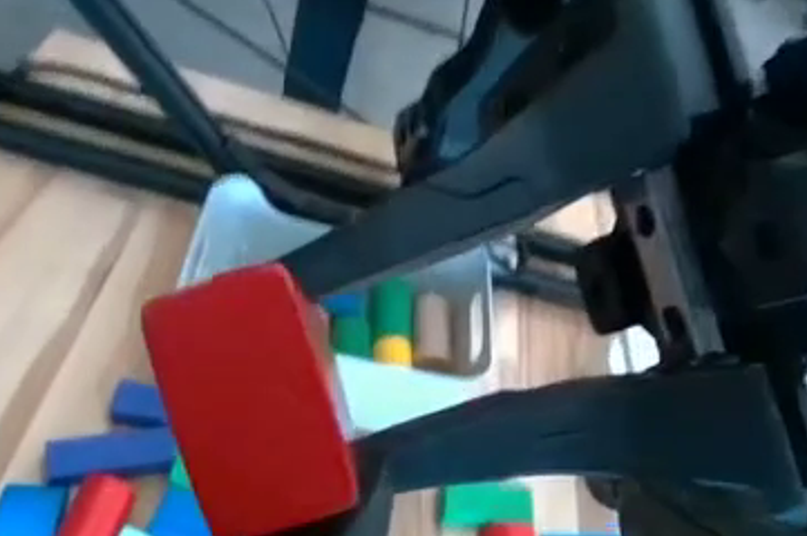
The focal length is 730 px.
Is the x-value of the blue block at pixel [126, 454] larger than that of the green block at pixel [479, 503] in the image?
No

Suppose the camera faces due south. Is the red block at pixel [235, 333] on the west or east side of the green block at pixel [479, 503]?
East

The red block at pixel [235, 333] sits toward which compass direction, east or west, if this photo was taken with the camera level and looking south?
East

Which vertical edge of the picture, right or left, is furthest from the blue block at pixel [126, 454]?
Right

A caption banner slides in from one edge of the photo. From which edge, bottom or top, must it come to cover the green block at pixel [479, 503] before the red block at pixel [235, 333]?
Bottom

